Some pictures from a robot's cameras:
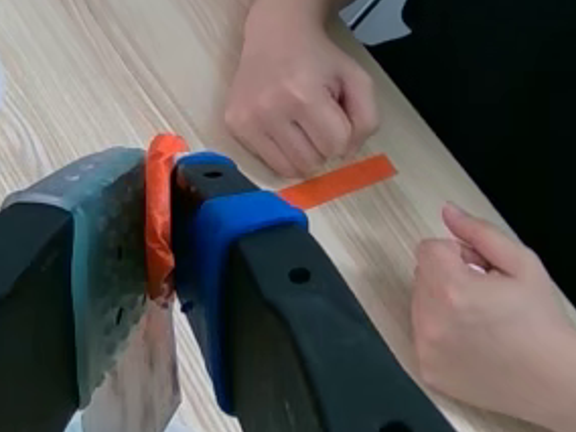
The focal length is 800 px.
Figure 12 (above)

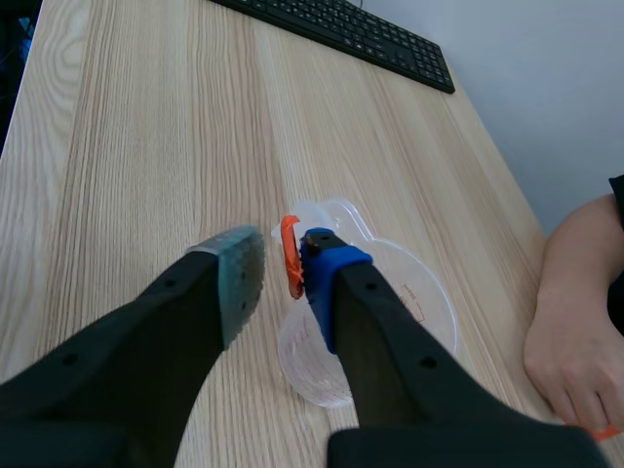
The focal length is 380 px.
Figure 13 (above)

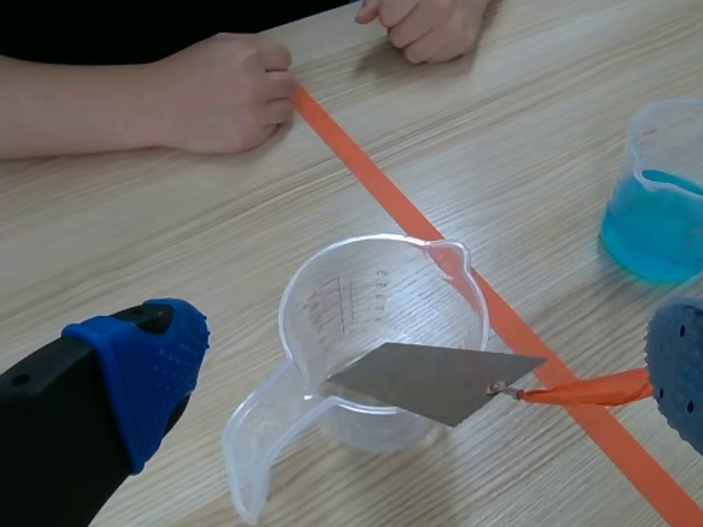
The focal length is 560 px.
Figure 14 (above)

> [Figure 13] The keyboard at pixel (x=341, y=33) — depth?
21.0 in.
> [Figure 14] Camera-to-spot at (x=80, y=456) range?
3.2 in.
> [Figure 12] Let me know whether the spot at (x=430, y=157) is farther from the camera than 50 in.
Nope.
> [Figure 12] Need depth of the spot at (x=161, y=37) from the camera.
22.2 in.
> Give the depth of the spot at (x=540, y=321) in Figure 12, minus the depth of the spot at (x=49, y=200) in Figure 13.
8.9 in.
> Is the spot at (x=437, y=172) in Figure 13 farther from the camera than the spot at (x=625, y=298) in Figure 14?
Yep.
